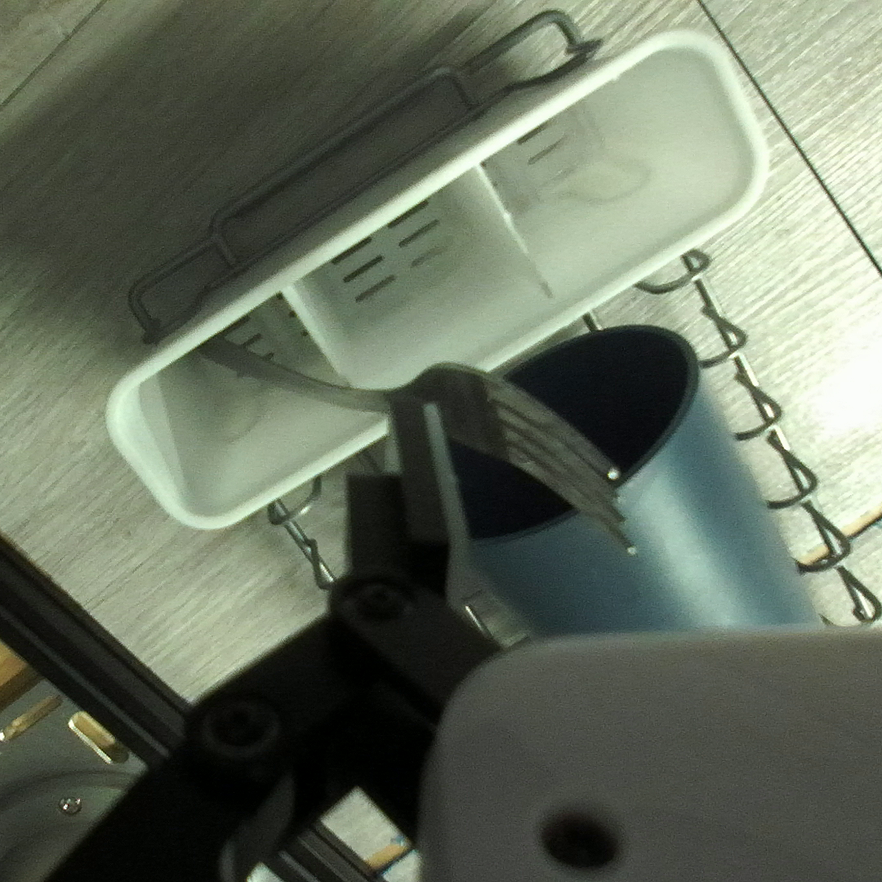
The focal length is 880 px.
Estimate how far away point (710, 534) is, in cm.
22.9
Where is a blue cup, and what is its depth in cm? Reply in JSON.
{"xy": [706, 574], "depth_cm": 23.2}
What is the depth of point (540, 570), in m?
0.23
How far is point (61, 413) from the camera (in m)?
0.32
